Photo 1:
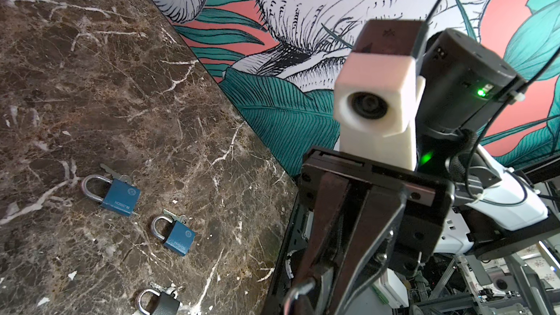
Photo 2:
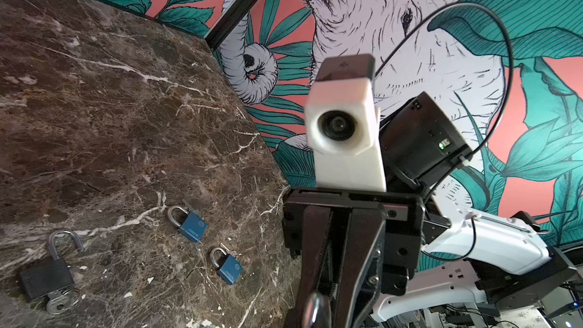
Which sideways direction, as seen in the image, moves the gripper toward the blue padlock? Left.
